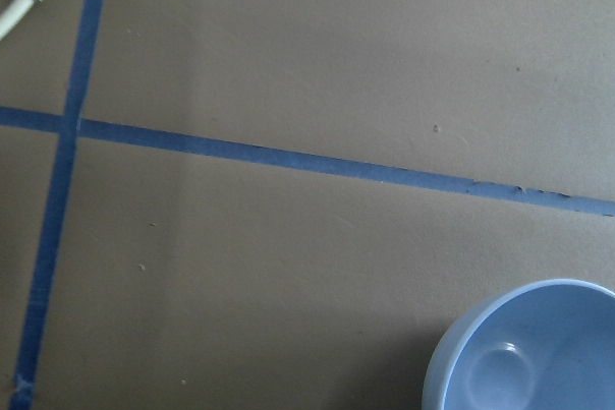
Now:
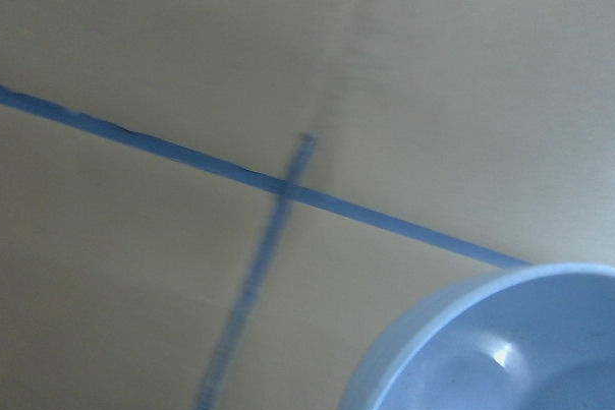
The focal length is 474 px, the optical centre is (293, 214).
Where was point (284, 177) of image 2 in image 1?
out of view
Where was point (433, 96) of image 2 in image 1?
out of view
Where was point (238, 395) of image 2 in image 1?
out of view
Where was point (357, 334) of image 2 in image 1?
out of view
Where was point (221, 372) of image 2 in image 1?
out of view
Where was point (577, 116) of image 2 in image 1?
out of view
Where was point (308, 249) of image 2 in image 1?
out of view
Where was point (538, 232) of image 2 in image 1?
out of view
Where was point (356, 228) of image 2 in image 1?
out of view
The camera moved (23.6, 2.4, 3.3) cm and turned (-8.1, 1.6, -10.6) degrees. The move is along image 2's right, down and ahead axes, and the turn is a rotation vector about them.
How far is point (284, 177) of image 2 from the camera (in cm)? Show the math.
In image 1: out of view, so can't triangulate
Estimated depth ≈ 28.7 cm
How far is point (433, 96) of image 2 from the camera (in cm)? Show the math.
In image 1: out of view, so can't triangulate
Estimated depth ≈ 30.4 cm
